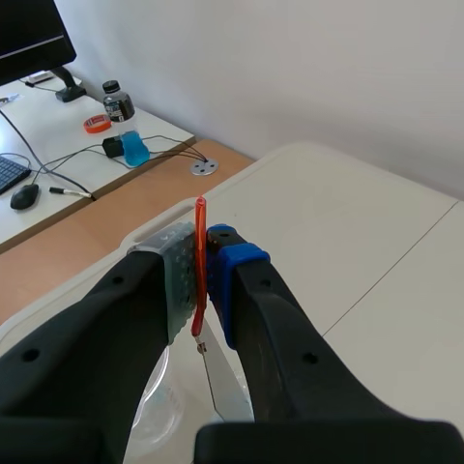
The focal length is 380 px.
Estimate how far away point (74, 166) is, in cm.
107.7
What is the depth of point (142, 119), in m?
1.237
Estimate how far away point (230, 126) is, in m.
1.004
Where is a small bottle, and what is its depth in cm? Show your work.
Position in the image: (119, 105)
Edges: (109, 81), (141, 164)
Apparent span = sqrt((141 - 109)**2 + (164 - 81)**2) = 89 px
Physical span ~ 22.3 cm
Distance from the camera = focal length * physical span / apparent span = 380 * 22.3 / 89 = 95.2 cm
